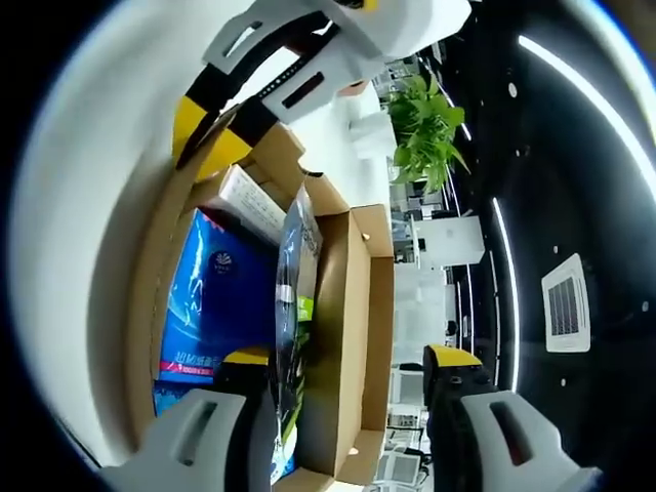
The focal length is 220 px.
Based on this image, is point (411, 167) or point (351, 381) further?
point (411, 167)

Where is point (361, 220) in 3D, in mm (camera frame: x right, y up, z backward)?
(21, 35, -256)

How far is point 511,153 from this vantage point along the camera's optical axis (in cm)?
252.0

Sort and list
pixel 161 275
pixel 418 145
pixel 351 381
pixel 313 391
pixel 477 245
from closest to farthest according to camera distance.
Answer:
pixel 161 275 → pixel 313 391 → pixel 351 381 → pixel 418 145 → pixel 477 245

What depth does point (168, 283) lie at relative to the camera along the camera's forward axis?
0.079 meters

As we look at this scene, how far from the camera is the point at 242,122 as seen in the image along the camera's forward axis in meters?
0.091

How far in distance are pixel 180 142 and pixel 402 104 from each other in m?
0.580

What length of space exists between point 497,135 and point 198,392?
14.893ft

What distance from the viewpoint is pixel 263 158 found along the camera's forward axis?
0.502 ft

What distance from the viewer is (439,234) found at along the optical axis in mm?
5122

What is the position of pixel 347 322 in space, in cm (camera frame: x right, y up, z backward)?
(0.4, -7.0, -20.3)

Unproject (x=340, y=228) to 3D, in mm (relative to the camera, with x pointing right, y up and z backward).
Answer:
(-3, 23, -222)

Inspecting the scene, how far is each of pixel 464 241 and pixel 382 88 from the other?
424.0 cm

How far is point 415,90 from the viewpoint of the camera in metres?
0.461

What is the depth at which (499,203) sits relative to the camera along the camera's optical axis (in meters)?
3.369

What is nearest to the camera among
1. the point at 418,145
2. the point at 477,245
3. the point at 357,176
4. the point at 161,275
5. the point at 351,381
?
the point at 161,275

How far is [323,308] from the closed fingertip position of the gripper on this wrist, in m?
0.073

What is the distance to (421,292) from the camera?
1.002 m

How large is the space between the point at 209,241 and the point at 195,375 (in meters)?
0.076

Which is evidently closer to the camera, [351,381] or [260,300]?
[260,300]

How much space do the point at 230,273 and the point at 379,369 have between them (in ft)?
0.917

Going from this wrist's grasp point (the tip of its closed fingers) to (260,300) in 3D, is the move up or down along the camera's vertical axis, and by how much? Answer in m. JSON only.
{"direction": "up", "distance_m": 0.020}

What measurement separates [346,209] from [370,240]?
0.312 ft

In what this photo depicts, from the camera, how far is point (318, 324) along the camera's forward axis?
0.622 ft

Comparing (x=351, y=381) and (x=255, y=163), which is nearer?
(x=255, y=163)

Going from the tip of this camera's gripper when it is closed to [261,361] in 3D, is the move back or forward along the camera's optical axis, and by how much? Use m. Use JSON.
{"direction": "back", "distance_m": 0.041}

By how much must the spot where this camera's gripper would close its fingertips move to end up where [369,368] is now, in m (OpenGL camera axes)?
(0.029, -0.129, -0.174)
